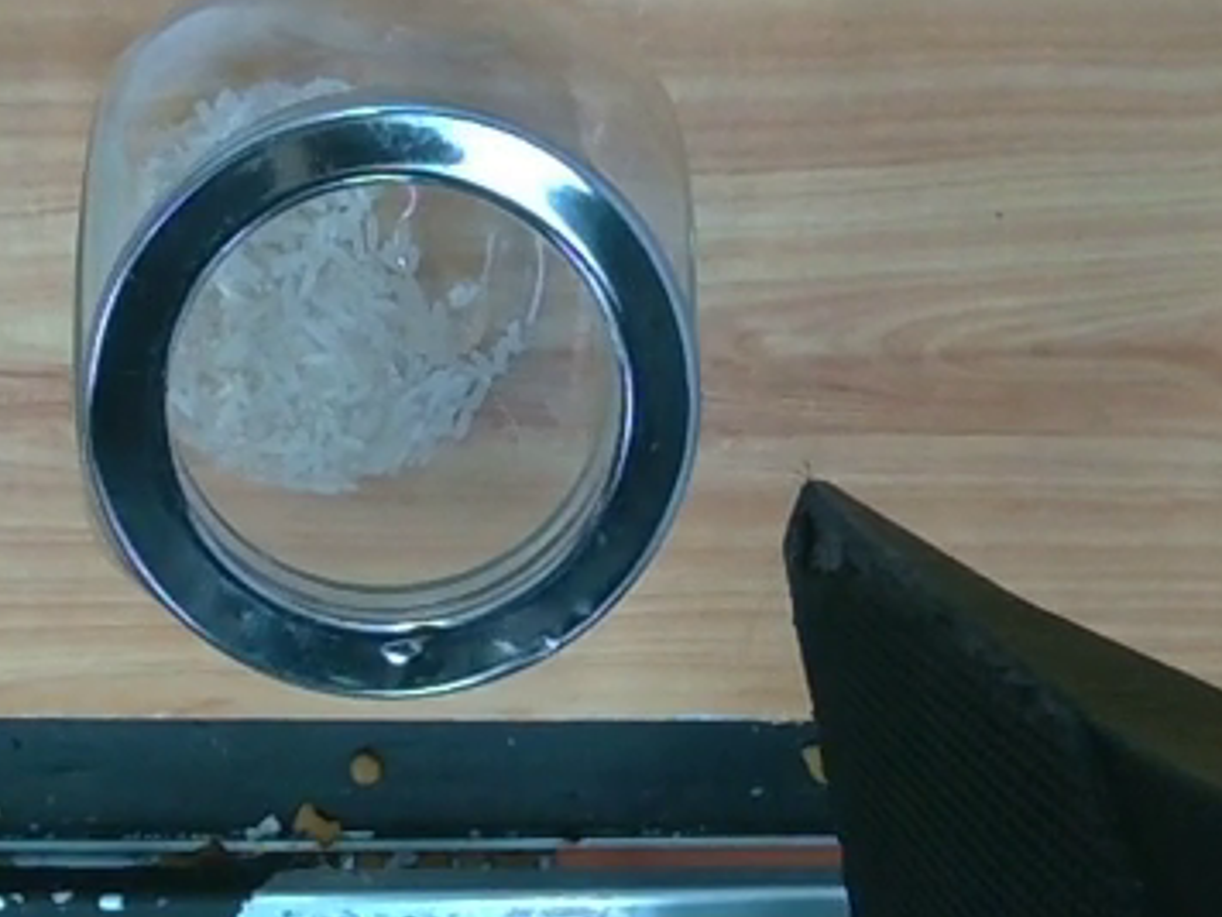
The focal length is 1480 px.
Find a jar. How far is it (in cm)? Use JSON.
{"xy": [389, 283], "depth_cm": 26.0}
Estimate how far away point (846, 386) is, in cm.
27.4
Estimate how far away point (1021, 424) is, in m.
0.28
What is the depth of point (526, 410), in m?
0.27
